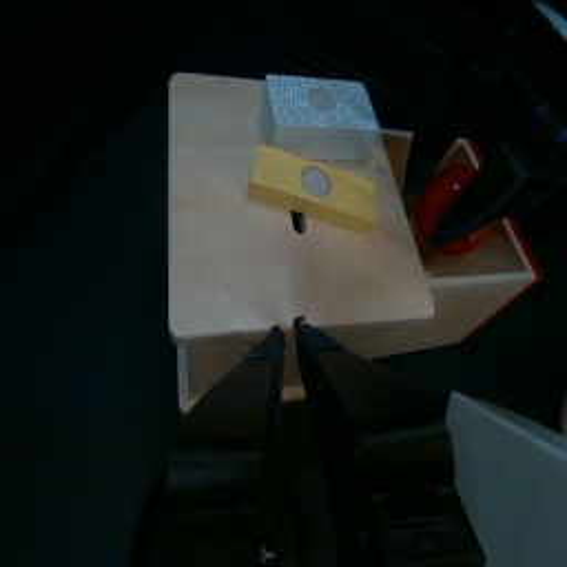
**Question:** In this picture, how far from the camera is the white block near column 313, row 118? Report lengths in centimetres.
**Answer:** 20.7

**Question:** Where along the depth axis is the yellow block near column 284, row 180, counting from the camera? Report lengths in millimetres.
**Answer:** 196

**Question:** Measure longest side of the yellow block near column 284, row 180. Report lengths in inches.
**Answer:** 2.8

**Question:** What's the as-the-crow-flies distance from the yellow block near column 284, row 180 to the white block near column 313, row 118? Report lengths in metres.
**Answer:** 0.036

